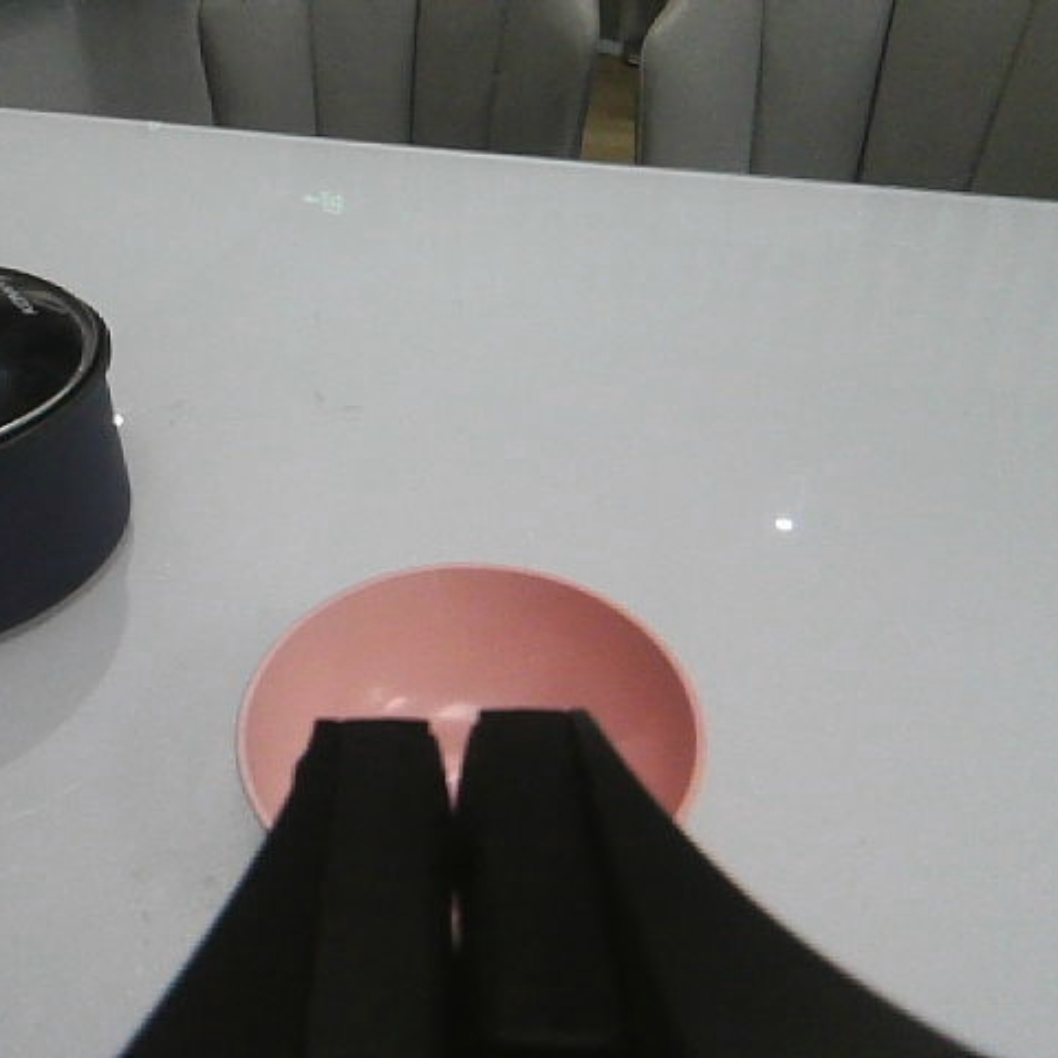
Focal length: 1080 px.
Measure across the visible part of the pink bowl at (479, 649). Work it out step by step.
Actual size ≈ 13.4 cm
Edges: (244, 697), (690, 688)
Apparent size = √((690 - 244)² + (697 - 688)²) = 446 px
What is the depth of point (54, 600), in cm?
43.7
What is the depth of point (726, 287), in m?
0.667
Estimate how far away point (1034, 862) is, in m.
0.340
